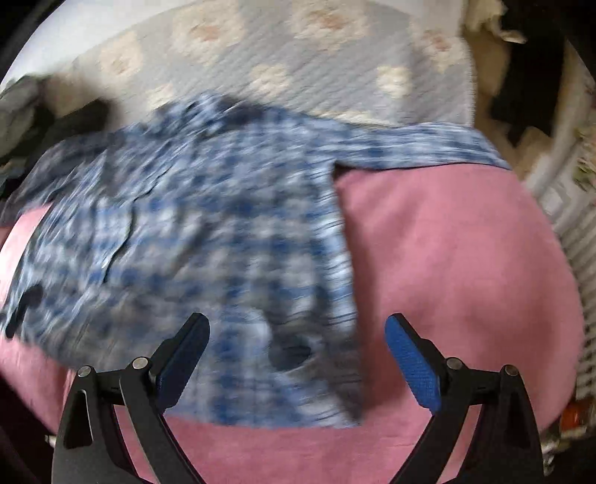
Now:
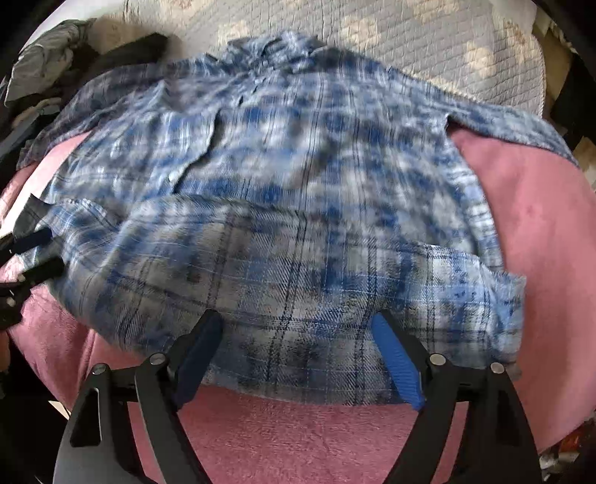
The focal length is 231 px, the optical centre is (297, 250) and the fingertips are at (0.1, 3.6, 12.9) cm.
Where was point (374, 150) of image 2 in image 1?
[244, 223]
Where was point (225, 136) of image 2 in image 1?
[138, 224]
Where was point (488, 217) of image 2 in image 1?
[345, 268]
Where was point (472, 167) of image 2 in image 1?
[346, 213]
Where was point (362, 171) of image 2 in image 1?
[226, 248]
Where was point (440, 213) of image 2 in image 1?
[291, 275]
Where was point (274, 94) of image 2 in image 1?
[180, 172]
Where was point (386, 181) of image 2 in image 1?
[243, 254]
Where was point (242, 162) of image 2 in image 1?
[145, 252]
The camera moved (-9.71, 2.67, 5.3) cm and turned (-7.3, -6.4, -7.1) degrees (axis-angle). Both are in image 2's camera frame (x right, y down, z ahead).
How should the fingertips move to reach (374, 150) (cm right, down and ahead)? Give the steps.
Match in image 1: (244, 223)
Lens distortion: too large to triangulate
Estimated depth ≈ 18.8 cm
Right of the camera ≈ 7.0 cm
Down from the camera ≈ -9.1 cm
From the fingertips = (right, down, depth) - fingertips = (7.0, -9.1, 18.8) - (0.1, 3.6, 12.9) = (6.9, -12.7, 5.9) cm
Between the fingers? no
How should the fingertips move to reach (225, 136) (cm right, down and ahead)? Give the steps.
Match in image 1: (138, 224)
Lens distortion: too large to triangulate
Estimated depth ≈ 20.5 cm
Right of the camera ≈ -7.3 cm
Down from the camera ≈ -11.6 cm
From the fingertips = (right, down, depth) - fingertips = (-7.3, -11.6, 20.5) - (0.1, 3.6, 12.9) = (-7.4, -15.2, 7.6) cm
Between the fingers? no
